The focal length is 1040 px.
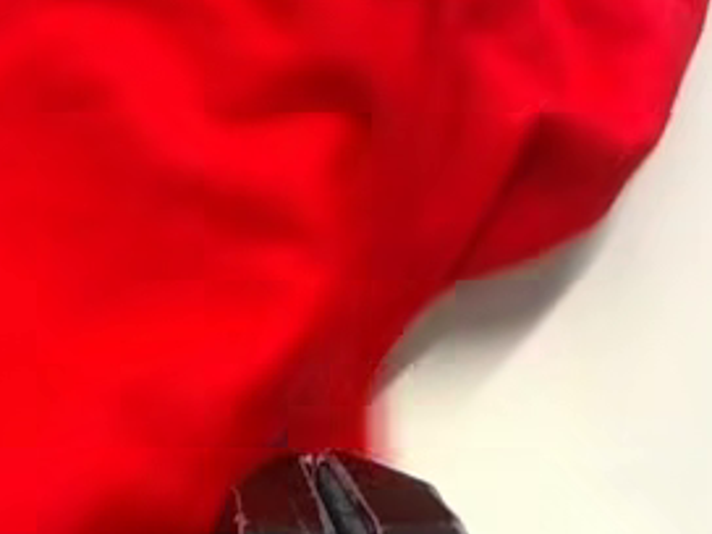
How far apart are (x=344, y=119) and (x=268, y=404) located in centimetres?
4.2

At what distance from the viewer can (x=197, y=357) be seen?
0.096 metres

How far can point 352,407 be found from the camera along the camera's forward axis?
107mm

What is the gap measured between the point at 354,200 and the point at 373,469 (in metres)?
0.042

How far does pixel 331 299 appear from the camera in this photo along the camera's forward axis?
0.106m

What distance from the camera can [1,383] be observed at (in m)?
0.092

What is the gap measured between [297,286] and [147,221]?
18 millimetres

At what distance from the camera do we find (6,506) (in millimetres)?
79

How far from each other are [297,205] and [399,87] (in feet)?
0.066

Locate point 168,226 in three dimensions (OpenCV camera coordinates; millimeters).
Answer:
(-20, -4, 109)

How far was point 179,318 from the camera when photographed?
102 mm

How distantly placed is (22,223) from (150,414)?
0.030 metres

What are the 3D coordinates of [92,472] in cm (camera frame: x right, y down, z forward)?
(-2.2, 1.7, 8.3)

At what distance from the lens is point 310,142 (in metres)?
0.120

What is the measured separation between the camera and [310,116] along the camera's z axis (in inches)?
4.81

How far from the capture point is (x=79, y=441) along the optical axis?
0.282 feet

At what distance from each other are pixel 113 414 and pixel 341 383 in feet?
0.084

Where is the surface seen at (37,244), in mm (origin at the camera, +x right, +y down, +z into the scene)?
(-33, -2, 105)
